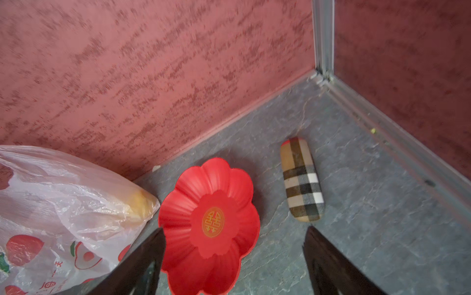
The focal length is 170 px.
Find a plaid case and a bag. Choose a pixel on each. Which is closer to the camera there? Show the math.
Plaid case: at (302, 179), depth ≈ 31.0 cm
Bag: at (64, 204), depth ≈ 38.0 cm
Comparison: 31.0 < 38.0
Closer: plaid case
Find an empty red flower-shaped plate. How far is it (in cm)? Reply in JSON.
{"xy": [211, 194], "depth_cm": 43.1}
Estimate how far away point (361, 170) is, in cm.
30.5
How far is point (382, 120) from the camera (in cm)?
35.1
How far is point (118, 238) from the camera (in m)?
0.40
